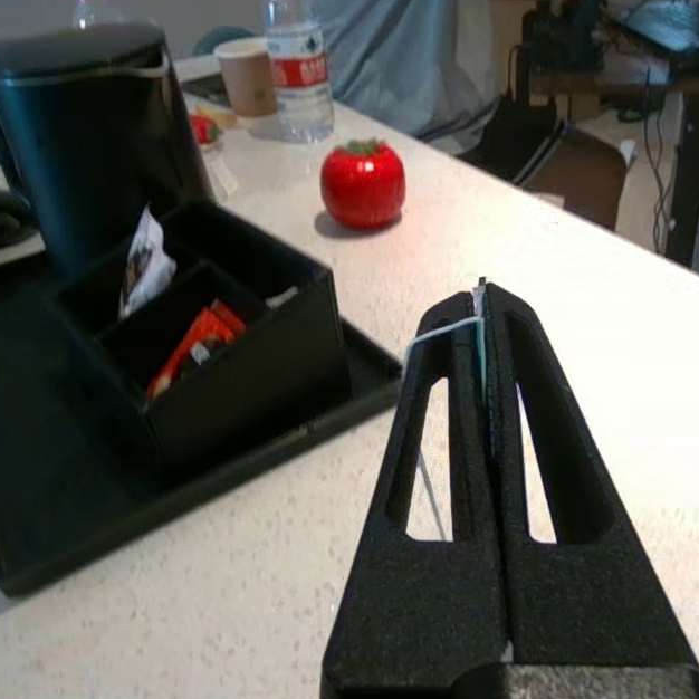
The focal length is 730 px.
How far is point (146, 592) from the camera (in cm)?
34.5
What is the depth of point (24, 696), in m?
0.305
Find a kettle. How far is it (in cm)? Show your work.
Pixel: (95, 152)
Edge pixels: (58, 33), (124, 243)
Size in pixels = √((124 - 58)² + (243 - 33)²) = 220 px
Physical size ≈ 15.1 cm
Distance from the camera = focal length · physical size / size in pixels = 730 · 15.1 / 220 = 50.1 cm
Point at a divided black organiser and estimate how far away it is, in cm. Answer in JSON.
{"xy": [80, 470], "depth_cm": 41.6}
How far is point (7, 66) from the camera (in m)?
0.456
